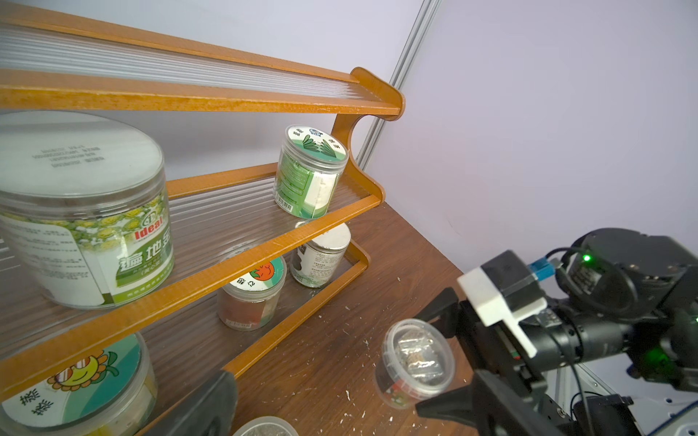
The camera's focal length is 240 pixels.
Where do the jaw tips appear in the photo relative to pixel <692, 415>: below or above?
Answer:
Above.
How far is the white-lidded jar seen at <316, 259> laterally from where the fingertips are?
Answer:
53 mm to the left.
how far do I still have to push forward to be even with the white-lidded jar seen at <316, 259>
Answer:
Roughly 270 mm.
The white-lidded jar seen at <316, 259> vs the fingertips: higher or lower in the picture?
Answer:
Higher.
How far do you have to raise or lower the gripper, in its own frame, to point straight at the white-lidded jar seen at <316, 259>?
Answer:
120 mm down.
